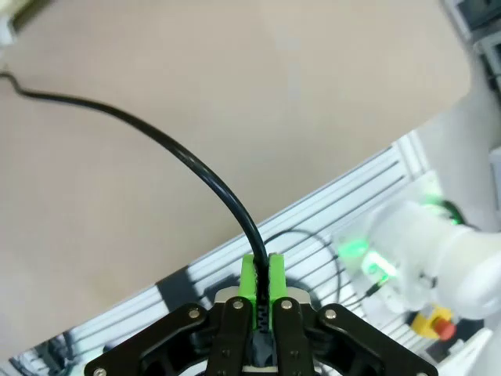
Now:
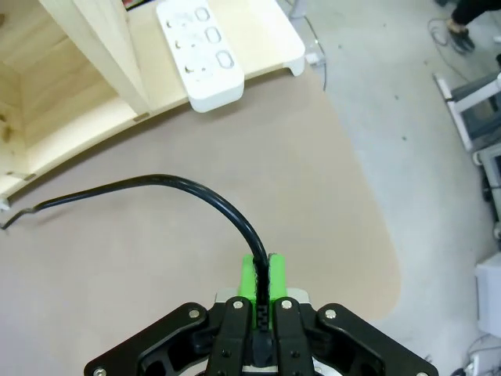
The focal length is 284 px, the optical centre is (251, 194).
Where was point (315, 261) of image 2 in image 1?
[390, 25]
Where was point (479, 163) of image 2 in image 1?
[480, 52]
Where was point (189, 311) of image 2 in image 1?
on the gripper
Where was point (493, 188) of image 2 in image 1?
[497, 75]
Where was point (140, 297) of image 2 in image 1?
[193, 72]
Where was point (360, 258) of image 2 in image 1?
[429, 32]
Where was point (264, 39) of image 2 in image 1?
out of view
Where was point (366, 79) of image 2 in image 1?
out of view
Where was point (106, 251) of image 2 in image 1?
[145, 30]
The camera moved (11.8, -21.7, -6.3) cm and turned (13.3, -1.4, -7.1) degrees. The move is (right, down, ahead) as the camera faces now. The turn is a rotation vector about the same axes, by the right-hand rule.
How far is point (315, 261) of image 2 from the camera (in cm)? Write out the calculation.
Same point in image 1: (390, 25)
Lens distortion: too large to triangulate
Estimated depth ≈ 39.0 cm
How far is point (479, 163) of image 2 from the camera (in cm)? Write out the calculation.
Same point in image 1: (480, 52)
Lens distortion: too large to triangulate
Estimated depth ≈ 136.9 cm
